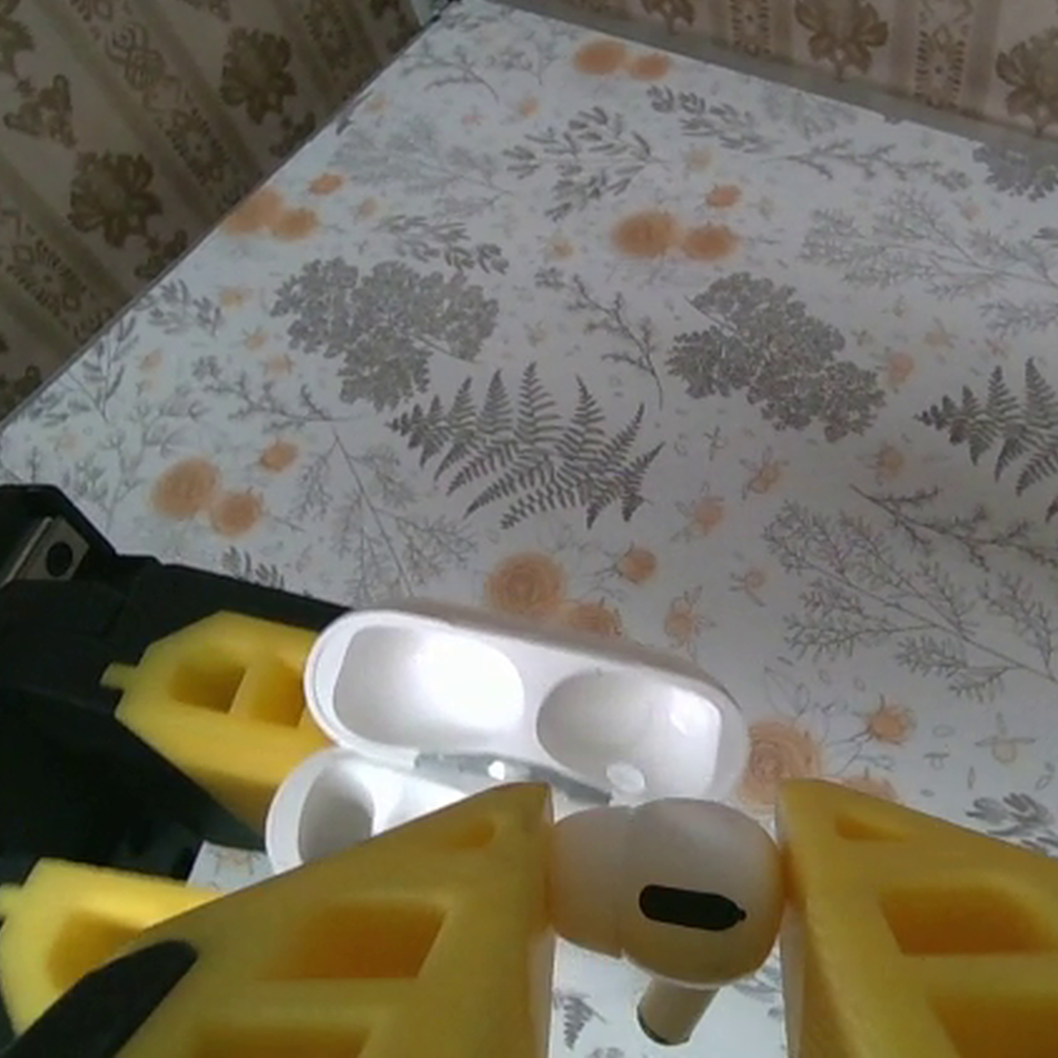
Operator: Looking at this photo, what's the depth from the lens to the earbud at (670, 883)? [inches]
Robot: 3.1 in.
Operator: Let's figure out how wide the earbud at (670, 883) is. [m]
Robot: My estimate is 0.017 m.
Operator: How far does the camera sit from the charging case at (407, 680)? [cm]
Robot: About 13.0 cm from the camera.
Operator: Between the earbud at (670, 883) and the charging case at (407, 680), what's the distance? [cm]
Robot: Approximately 6.1 cm.
